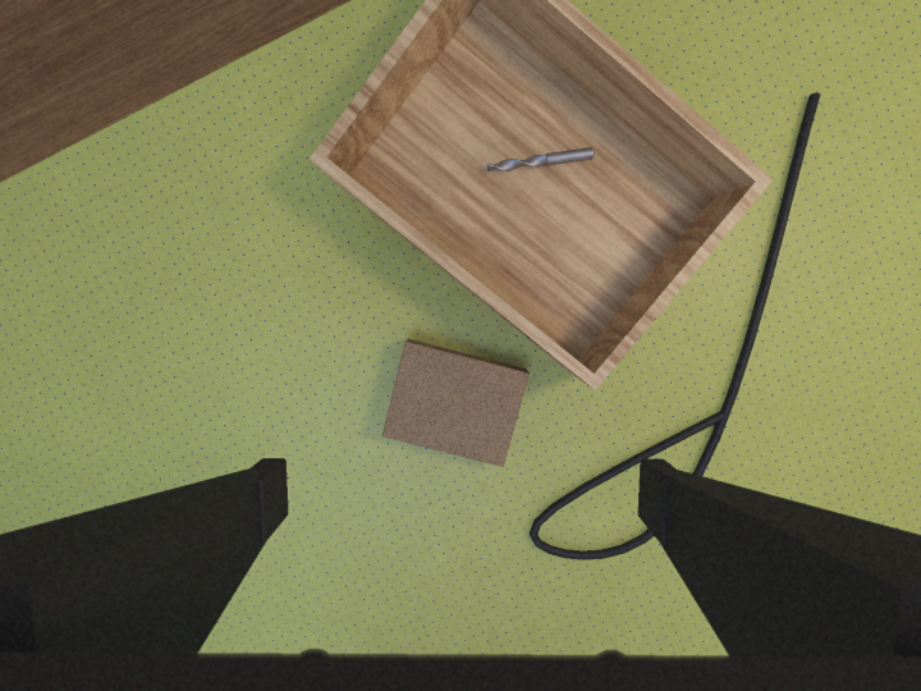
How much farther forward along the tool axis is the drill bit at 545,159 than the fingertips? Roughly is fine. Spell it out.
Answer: Twenty-one centimetres
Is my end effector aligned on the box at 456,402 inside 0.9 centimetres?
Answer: No
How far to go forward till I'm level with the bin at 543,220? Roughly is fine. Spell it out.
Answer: Twenty-one centimetres
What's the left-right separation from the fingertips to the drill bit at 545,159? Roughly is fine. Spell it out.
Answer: Right six centimetres
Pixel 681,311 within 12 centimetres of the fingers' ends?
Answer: No
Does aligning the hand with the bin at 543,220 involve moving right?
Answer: Yes
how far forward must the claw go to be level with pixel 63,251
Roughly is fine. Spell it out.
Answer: Twenty-two centimetres
